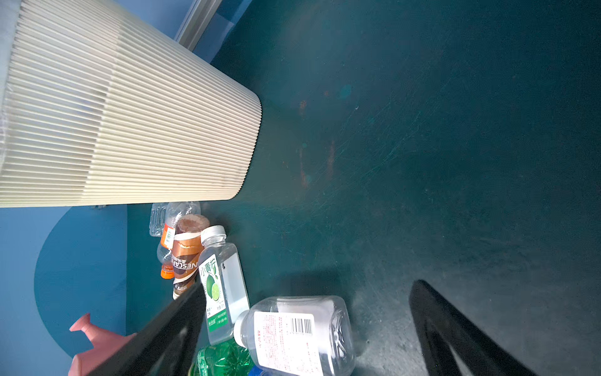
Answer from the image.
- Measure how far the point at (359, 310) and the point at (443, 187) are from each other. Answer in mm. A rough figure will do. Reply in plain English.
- That's roughly 145 millimetres.
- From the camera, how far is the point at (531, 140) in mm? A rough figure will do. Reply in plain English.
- About 161 millimetres from the camera.
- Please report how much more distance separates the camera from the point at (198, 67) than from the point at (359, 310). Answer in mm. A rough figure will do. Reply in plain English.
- 55 millimetres behind.
